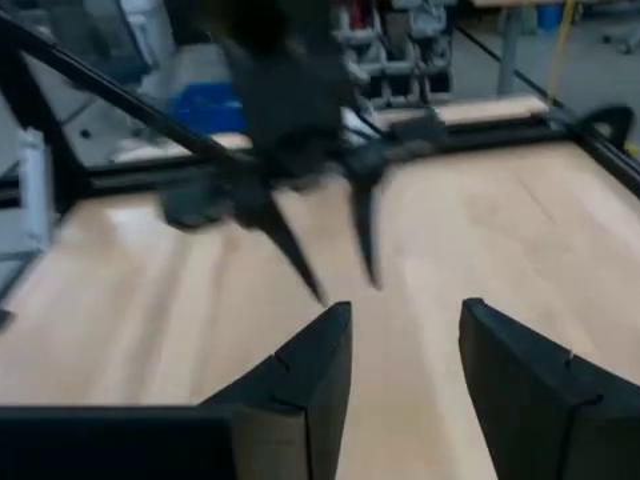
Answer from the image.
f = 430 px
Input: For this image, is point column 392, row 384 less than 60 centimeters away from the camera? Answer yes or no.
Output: Yes.
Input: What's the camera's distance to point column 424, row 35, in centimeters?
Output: 207.1 centimeters, roughly.
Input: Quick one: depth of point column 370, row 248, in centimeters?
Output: The depth is 27.7 centimeters.
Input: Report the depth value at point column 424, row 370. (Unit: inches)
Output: It's 13.5 inches away.
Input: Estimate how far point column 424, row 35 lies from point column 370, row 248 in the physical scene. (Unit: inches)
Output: ~83.3 inches
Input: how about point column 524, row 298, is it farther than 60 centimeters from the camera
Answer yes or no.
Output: No.
